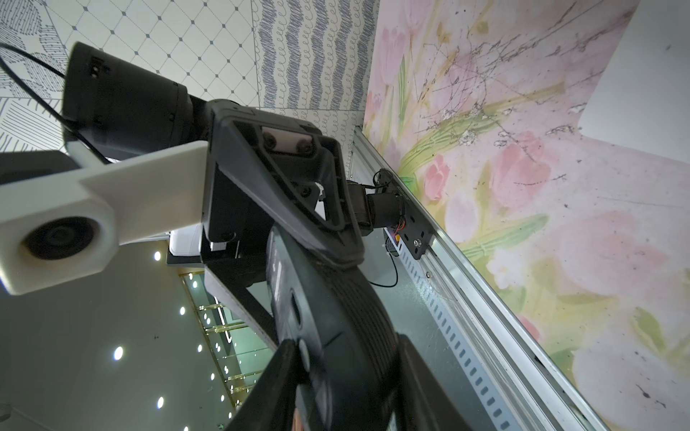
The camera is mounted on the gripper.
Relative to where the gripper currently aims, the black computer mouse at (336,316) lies 0.2 cm to the left and 2.6 cm up.
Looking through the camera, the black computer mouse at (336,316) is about 7.6 cm away.
